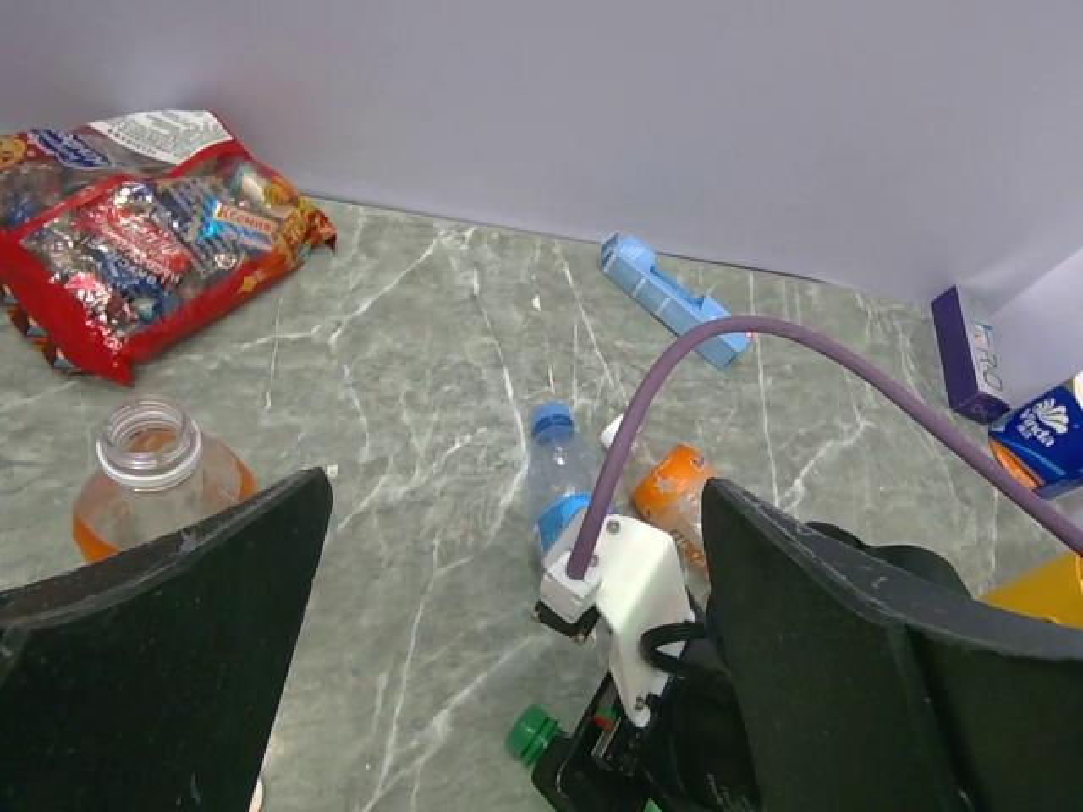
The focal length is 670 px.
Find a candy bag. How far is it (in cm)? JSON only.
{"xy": [144, 210], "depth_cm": 45.2}
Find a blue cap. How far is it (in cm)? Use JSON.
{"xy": [550, 416], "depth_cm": 51.3}
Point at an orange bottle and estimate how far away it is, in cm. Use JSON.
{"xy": [156, 482], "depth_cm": 21.7}
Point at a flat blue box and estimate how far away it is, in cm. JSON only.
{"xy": [672, 300], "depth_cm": 63.9}
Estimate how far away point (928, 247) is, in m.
0.77
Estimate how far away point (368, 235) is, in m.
0.59
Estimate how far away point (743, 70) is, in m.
0.56
